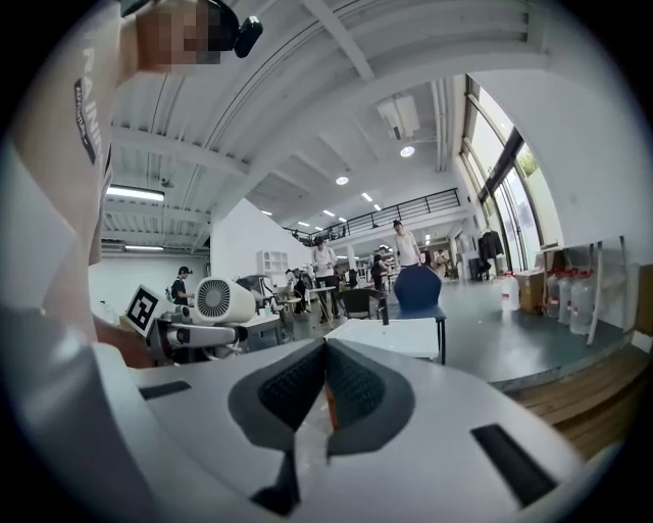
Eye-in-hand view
Prompt: Where along the depth axis is the surface at 265,253, counting from the camera (m)? No need to be exact.
Response: 4.4

Prompt: Tell me: the surface at 456,199 or the sink counter at 393,335, which is nearer the camera?
Response: sink counter at 393,335

Prompt: How far does the camera sit from the surface at 248,187 (m)? No need to be exact.
Response: 2.1

